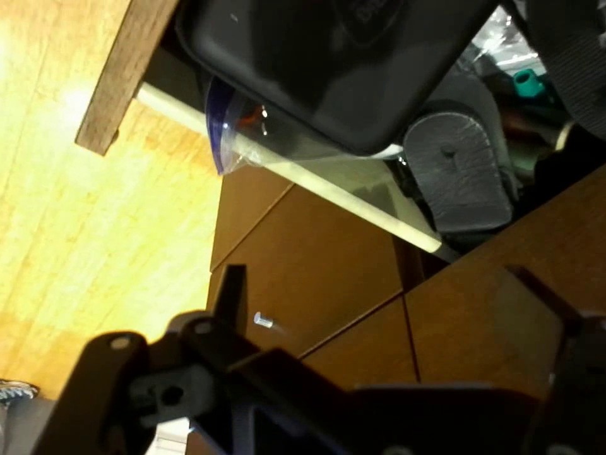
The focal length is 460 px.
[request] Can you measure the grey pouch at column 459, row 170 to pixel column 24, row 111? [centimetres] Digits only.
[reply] 141.9
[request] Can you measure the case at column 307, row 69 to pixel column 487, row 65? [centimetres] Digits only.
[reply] 12.7
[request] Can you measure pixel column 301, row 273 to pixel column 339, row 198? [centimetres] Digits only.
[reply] 17.1
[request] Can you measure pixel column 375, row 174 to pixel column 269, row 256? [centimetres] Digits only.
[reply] 22.9
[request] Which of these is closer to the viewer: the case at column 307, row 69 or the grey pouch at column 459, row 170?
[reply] case
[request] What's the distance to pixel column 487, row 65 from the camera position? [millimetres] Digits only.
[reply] 274
